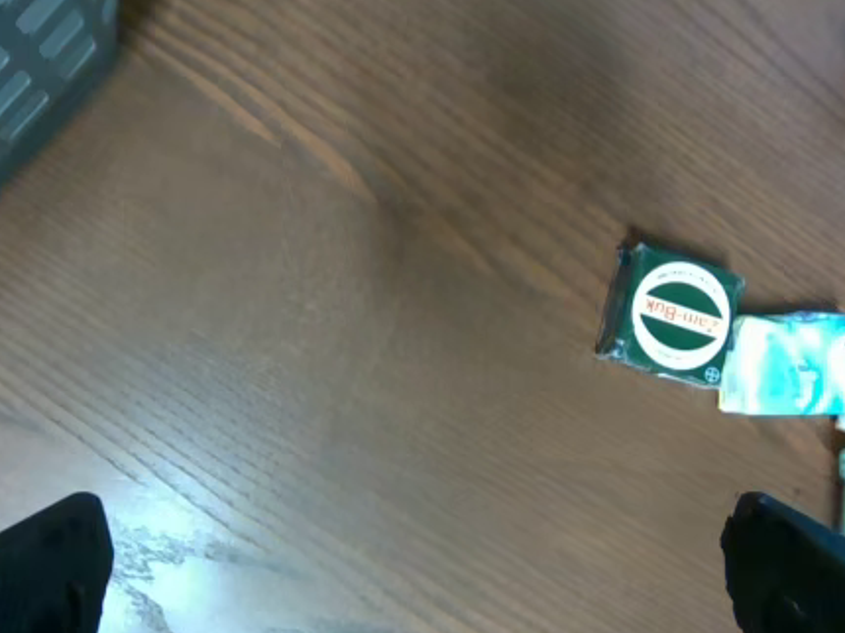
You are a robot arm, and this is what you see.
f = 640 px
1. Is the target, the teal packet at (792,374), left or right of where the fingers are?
right
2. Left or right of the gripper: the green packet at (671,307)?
right
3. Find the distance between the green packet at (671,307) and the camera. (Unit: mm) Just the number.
330
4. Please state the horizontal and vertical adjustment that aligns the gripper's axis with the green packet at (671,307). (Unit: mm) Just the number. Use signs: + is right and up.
134, -74
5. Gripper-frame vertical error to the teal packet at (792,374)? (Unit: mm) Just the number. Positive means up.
-106
